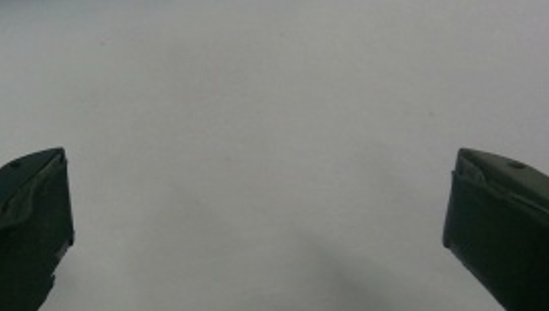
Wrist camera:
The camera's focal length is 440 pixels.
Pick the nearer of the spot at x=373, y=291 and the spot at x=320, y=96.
the spot at x=373, y=291
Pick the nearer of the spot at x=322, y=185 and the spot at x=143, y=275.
the spot at x=143, y=275
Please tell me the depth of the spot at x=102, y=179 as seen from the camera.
approximately 12.4 centimetres
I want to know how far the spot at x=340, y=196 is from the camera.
approximately 13.8 centimetres
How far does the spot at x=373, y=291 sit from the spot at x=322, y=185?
approximately 3.3 centimetres
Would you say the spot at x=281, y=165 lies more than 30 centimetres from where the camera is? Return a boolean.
false
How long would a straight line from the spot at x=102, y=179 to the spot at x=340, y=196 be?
approximately 7.1 centimetres
